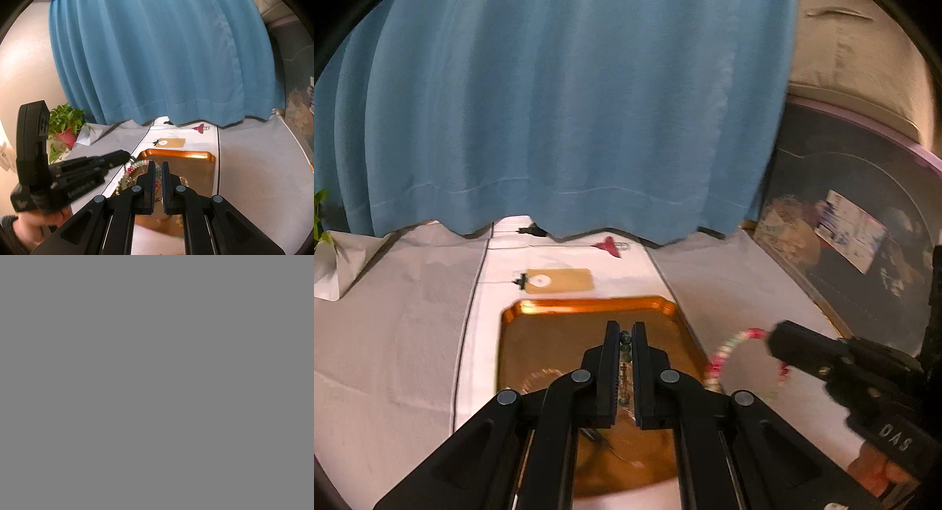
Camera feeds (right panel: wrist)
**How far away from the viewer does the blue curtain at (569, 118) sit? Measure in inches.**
12.5 inches

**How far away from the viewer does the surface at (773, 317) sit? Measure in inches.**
15.1 inches

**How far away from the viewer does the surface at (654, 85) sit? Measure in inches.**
12.4 inches

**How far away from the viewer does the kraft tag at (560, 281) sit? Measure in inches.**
15.2 inches

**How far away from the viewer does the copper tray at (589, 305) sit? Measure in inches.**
13.6 inches

